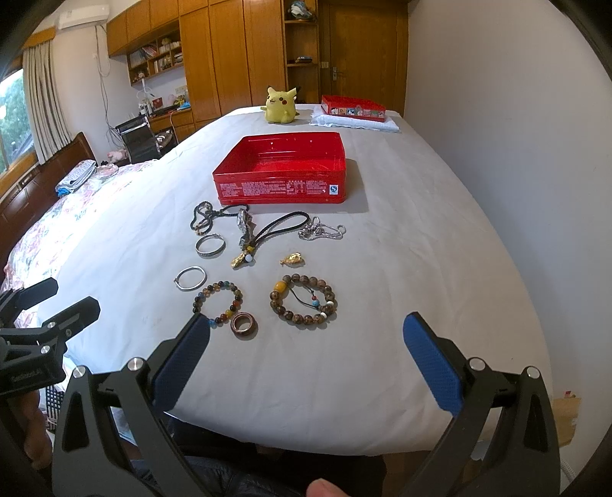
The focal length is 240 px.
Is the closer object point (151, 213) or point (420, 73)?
point (151, 213)

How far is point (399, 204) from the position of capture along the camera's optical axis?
1.379 feet

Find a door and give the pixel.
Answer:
[363, 50]

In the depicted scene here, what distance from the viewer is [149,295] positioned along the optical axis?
11.17 inches

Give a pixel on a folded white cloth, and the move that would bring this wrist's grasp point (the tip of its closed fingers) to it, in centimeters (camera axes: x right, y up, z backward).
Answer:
(356, 124), offset (18.9, 52.2, -66.9)

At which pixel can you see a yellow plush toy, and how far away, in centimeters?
(281, 104), 78.3 centimeters

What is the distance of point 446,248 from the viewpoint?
1.098 feet

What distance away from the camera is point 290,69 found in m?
1.948

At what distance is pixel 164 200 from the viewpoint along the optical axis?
1.544 feet

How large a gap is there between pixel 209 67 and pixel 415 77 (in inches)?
84.58

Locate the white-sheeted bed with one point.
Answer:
(402, 214)

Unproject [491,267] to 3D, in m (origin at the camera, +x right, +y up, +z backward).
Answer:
(0.307, -0.028, -0.301)

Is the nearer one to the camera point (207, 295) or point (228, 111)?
point (207, 295)

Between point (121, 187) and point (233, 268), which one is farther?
point (121, 187)

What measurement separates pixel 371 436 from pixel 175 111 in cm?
311.1

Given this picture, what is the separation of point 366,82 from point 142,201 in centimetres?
280.1

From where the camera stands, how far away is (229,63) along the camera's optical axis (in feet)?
5.583

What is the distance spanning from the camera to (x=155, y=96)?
2323mm

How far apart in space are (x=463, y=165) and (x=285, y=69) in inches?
70.65

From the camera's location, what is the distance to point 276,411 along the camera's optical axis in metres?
0.187

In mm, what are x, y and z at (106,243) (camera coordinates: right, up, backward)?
(-439, 15, -373)
